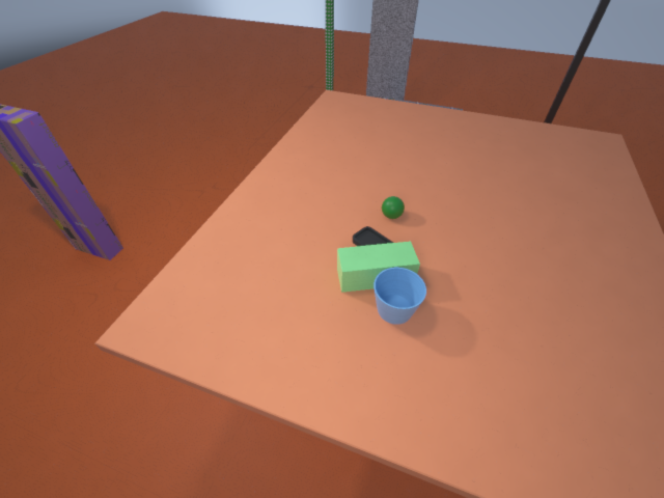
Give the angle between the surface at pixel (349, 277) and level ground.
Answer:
~90°.
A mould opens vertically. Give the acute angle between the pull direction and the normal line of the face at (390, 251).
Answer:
~0°.
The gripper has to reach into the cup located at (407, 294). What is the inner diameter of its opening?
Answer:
~9cm.
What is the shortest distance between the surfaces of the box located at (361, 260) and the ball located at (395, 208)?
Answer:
~13cm.
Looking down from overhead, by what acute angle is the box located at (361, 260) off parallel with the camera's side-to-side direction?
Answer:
~8°.
